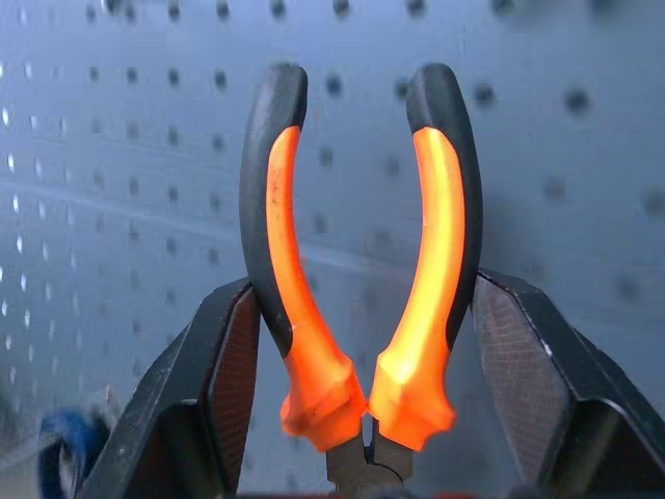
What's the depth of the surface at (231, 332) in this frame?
7.4 cm.
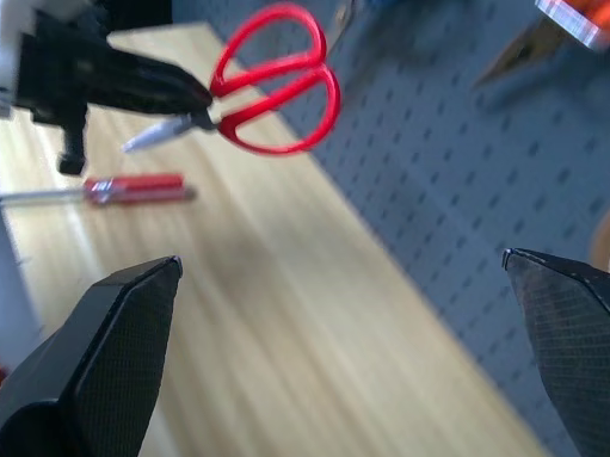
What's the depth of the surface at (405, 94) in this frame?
35.5 cm.
